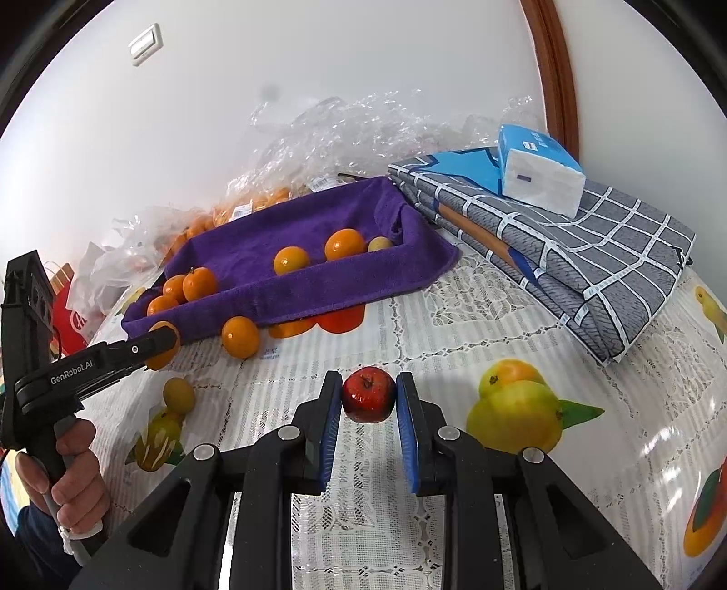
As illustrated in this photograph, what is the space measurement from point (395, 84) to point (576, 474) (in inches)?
22.75

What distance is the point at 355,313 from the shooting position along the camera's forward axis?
0.213 metres

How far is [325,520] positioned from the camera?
103mm

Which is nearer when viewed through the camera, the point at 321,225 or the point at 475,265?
the point at 475,265

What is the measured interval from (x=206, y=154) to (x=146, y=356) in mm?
495

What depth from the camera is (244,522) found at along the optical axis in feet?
0.133

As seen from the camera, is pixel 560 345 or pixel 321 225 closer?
pixel 560 345

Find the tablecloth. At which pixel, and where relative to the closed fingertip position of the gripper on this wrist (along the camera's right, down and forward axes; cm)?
(454, 317), offset (5.7, -3.1, 5.6)

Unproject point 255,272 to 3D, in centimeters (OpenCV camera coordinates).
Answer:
(-12.8, -4.2, 29.6)

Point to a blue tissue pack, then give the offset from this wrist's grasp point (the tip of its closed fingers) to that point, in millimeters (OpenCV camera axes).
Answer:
(536,167), offset (162, -174, 82)

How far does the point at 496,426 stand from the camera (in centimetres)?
12.2

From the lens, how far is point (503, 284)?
7.72 inches

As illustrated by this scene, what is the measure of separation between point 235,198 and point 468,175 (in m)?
0.415

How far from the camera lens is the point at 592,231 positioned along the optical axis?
20.1 centimetres

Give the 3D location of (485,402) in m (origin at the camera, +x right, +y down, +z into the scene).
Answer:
(0.062, 0.050, 0.134)

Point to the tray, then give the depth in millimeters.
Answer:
(317, 285), 208 millimeters

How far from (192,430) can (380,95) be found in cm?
55.5

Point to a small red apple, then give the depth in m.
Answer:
(368, 395), 0.103 m

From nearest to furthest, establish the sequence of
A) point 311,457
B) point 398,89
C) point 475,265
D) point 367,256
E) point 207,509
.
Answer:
point 207,509
point 311,457
point 367,256
point 475,265
point 398,89

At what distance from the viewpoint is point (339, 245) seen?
0.236 meters

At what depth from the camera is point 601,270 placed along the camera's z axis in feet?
0.461

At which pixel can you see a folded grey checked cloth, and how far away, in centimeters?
(590, 263), 14.9 centimeters
